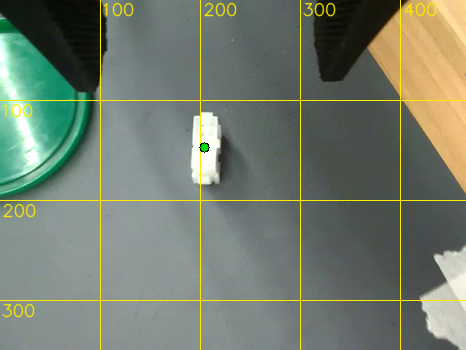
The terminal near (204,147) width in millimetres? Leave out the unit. 12
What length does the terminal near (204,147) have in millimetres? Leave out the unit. 29
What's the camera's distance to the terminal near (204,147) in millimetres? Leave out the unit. 175
